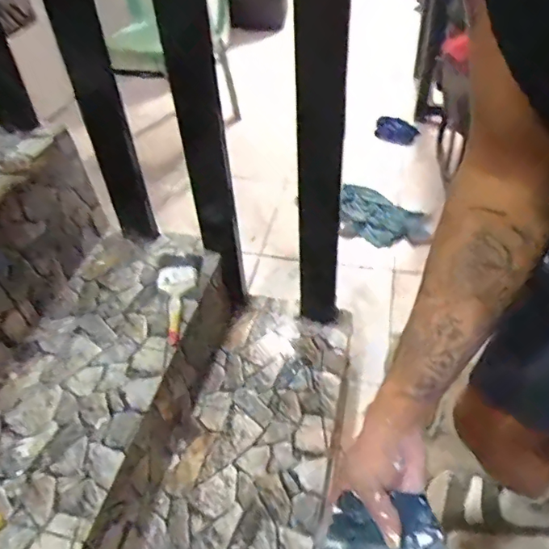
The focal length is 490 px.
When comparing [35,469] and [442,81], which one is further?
[442,81]

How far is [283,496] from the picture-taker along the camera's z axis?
0.80 m

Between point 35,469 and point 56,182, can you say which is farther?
point 56,182

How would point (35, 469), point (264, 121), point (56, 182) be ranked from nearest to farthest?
point (35, 469), point (56, 182), point (264, 121)

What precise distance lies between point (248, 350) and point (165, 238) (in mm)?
303

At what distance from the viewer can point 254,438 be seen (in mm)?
879

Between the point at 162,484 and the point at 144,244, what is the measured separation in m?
0.50

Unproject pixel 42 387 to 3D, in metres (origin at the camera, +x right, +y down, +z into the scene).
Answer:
(-0.381, 0.186, 0.797)

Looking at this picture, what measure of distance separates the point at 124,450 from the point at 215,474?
0.18m

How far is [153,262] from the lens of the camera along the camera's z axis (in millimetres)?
996

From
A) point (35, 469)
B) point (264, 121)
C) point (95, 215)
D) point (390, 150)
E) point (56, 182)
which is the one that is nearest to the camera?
point (35, 469)

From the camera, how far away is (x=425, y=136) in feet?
6.43

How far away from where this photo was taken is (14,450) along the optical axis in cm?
70.8

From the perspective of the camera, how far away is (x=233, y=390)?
0.95 metres

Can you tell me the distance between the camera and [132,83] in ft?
7.74

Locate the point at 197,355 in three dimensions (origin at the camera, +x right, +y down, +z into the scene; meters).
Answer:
(-0.163, 0.172, 1.029)

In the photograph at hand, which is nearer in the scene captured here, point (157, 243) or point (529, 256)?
point (529, 256)

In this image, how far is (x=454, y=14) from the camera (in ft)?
5.20

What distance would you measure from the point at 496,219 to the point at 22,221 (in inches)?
30.49

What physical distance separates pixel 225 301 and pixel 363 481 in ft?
2.35

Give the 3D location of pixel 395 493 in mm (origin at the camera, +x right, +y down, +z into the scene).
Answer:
(107, 194, 430)

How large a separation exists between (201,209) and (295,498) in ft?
1.82

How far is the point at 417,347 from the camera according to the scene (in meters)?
0.42
